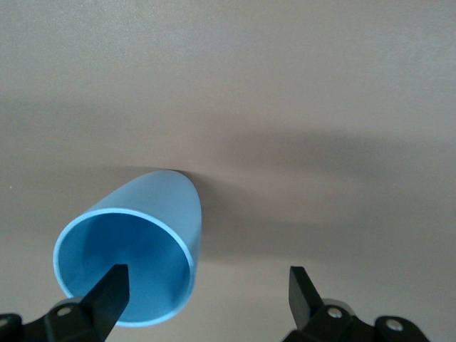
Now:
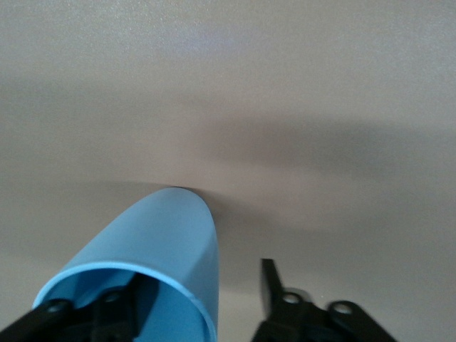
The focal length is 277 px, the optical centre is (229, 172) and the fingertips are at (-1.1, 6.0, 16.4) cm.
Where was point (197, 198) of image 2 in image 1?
[186, 179]
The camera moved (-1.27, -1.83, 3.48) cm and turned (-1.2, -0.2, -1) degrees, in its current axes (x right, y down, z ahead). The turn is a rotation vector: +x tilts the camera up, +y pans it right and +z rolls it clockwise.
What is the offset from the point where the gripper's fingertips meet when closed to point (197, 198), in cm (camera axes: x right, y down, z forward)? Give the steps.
Match in image 1: (186, 179)
Lens distortion: small
Without the rotation = (186, 179) rotated by (1.2, 0.2, 1) degrees = (187, 172)
Parallax in y = 172 − 198 = -26 px
Pixels from centre = 172 − 172 = 0 px
Depth = (focal length × move down − pixels from centre × move ahead) ÷ parallax = (277 × (-1.83) − 0 × 3.48) ÷ (-26) = (-506.91 − 0) ÷ (-26) = -506.91 ÷ (-26) = 19.5 cm
Right of the camera = (x − centre x) × depth ÷ focal length = (197 − 229) × 19.5 ÷ 277 = -2.3 cm
Down from the camera = (y − centre y) × depth ÷ focal length = (198 − 172) × 19.5 ÷ 277 = 1.8 cm
Offset = (right, down, depth) − fingertips = (-2.3, 1.8, 19.5) − (-1.1, 6.0, 16.4) = (-1.2, -4.2, 3.1) cm
Would closing now pinch that exact spot? no
